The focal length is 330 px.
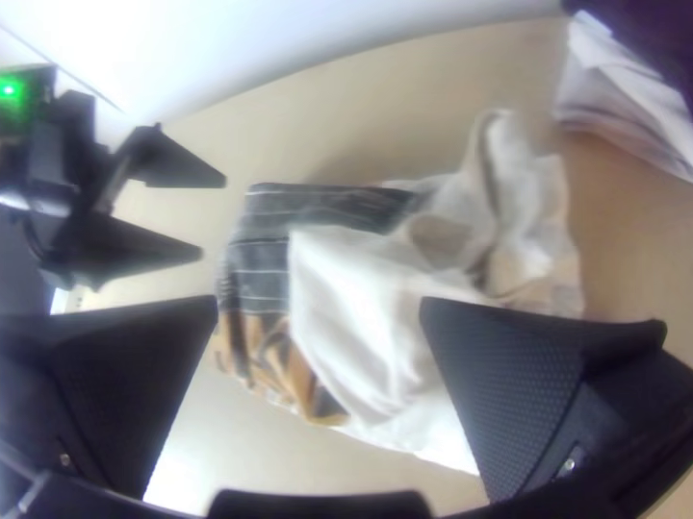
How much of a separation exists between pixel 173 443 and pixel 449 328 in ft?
1.315

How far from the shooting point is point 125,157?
20.5 cm

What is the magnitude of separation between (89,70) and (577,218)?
1.307m

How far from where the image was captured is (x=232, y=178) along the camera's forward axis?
42.7cm

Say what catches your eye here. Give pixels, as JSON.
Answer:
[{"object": "white cloth", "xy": [360, 308]}]

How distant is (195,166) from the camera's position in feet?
0.758

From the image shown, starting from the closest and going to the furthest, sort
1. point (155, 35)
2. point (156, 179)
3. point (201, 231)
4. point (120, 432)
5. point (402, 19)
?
point (120, 432) → point (156, 179) → point (201, 231) → point (402, 19) → point (155, 35)

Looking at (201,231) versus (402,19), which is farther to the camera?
(402,19)

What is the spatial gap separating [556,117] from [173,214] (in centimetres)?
53.1

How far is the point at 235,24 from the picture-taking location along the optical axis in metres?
0.545

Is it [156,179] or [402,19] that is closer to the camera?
[156,179]

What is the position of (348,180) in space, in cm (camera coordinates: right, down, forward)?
(0.3, -8.0, 32.7)

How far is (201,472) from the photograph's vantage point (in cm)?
29.3

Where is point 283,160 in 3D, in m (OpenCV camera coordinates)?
(-0.077, -0.121, 0.386)

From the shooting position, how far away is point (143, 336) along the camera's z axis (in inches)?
2.52

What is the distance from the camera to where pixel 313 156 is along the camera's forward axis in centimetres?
36.3

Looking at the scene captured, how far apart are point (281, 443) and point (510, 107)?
37.5cm

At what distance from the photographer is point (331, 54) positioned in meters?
0.603
